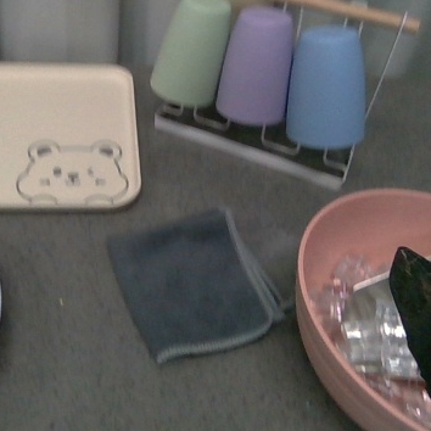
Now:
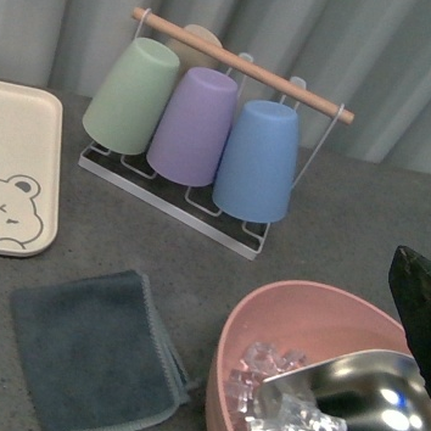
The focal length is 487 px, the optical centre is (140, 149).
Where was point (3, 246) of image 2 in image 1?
[94, 203]
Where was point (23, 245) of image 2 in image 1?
[112, 200]
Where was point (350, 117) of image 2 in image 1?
[415, 24]
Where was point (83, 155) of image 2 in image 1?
[157, 116]
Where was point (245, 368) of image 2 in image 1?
[337, 282]
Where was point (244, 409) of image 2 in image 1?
[338, 317]
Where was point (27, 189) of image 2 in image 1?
[110, 152]
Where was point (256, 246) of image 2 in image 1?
[340, 174]
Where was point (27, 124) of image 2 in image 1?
[102, 98]
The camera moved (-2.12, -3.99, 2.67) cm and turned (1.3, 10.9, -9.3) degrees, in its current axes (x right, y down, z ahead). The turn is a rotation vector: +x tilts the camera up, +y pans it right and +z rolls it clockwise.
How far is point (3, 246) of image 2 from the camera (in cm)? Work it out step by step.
Same point in image 1: (94, 203)
Lens distortion: small
Corrected for the turn = (94, 203) rotated by (-1.3, -10.9, 9.3) degrees = (-12, 200)
Disparity in y = 200 - 246 = -46 px
Pixels from centre = 200 - 149 = 51 px
Depth = (focal length * move down - pixels from centre * move ahead) / disparity = (487 * (-3.99) - 51 * 2.67) / (-46) = (-1943.13 - 136.17) / (-46) = -2079.3 / (-46) = 45.2 cm
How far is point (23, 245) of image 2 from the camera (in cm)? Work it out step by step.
Same point in image 1: (112, 200)
Lens distortion: small
Corrected for the turn = (112, 200) rotated by (-1.3, -10.9, 9.3) degrees = (8, 200)
Disparity in y = 200 - 245 = -45 px
Pixels from centre = 200 - 149 = 51 px
Depth = (focal length * move down - pixels from centre * move ahead) / disparity = (487 * (-3.99) - 51 * 2.67) / (-45) = (-1943.13 - 136.17) / (-45) = -2079.3 / (-45) = 46.2 cm
